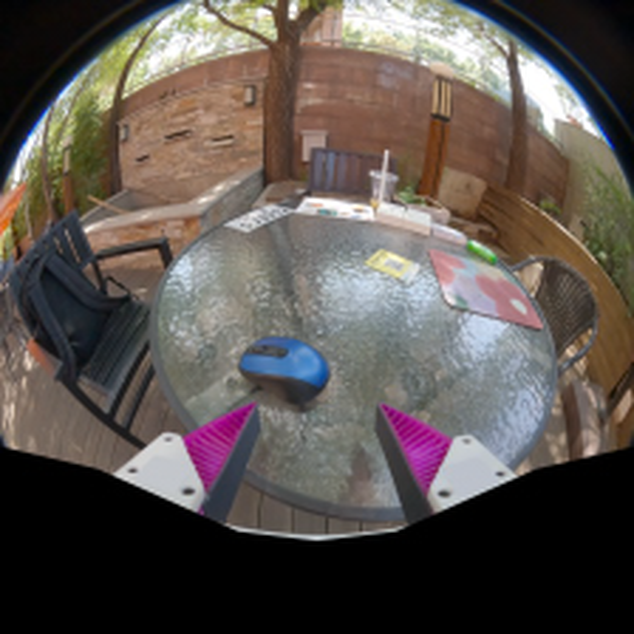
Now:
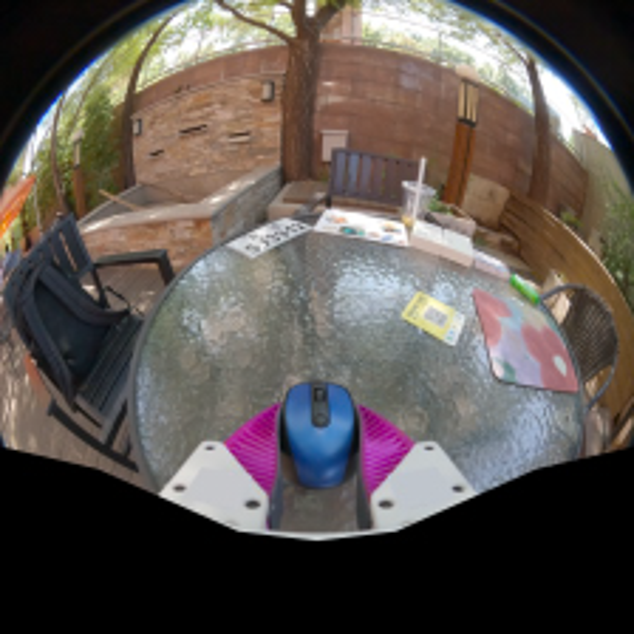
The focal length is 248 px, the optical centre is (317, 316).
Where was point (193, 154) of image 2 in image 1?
[178, 158]
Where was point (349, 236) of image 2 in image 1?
[324, 216]
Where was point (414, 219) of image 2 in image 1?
[380, 201]
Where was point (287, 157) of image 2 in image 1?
[268, 158]
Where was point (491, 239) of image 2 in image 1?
[469, 230]
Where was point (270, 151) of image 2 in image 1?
[252, 153]
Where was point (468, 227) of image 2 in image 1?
[442, 216]
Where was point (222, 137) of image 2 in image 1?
[206, 141]
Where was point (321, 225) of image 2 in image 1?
[301, 209]
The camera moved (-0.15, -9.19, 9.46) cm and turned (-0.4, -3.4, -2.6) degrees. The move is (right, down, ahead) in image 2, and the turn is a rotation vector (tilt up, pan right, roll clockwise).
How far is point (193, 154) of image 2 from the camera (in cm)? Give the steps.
Match in image 1: (178, 158)
Lens distortion: too large to triangulate
Depth ≈ 260.2 cm
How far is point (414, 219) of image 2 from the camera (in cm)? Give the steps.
Match in image 1: (380, 201)
Lens distortion: too large to triangulate
Depth ≈ 56.3 cm
